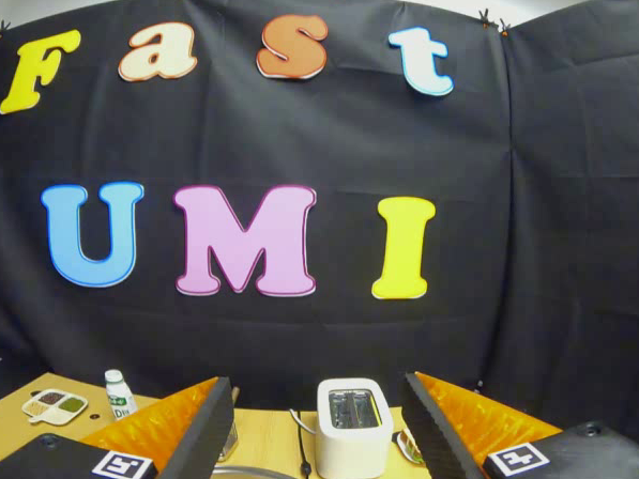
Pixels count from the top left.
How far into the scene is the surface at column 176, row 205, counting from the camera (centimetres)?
85.9 cm.

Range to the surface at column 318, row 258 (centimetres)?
90.6 cm.

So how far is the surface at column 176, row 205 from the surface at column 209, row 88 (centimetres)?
39.2 cm.

